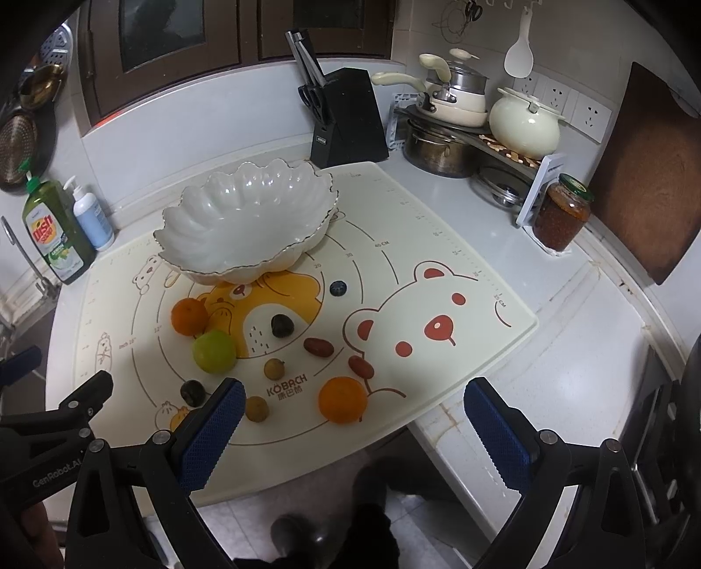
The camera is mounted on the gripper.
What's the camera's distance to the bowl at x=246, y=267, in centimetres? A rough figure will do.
Roughly 27 centimetres.
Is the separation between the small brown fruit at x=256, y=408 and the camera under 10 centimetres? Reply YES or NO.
NO.
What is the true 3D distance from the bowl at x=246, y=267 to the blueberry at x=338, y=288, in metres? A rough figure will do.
Roughly 0.11 metres.
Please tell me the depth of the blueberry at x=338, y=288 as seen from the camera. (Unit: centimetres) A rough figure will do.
Roughly 33 centimetres.
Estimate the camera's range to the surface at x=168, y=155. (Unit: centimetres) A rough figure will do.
Roughly 41 centimetres.
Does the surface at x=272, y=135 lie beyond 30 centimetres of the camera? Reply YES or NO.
YES.
